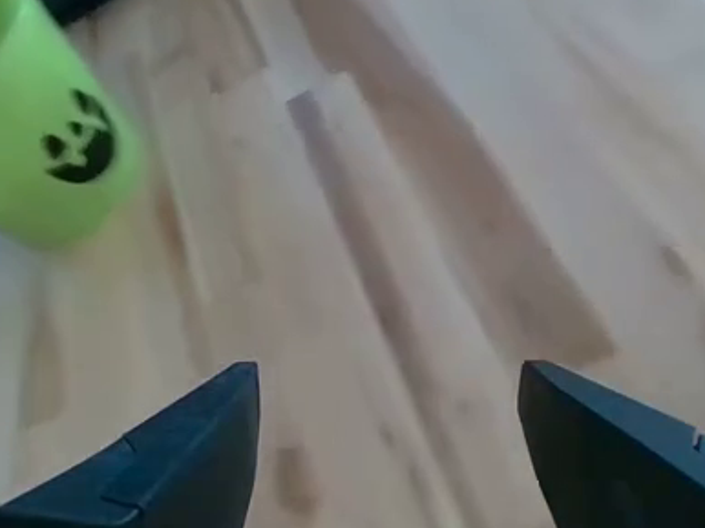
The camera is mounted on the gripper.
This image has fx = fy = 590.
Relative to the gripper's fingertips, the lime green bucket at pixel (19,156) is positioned 19.0 cm left, 0.9 cm up and 23.0 cm forward.
